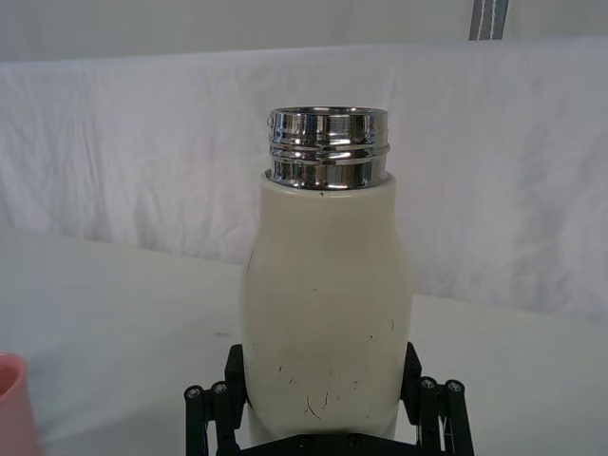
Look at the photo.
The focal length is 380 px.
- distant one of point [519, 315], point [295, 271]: point [519, 315]
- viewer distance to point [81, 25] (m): 0.877
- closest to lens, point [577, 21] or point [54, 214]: point [577, 21]
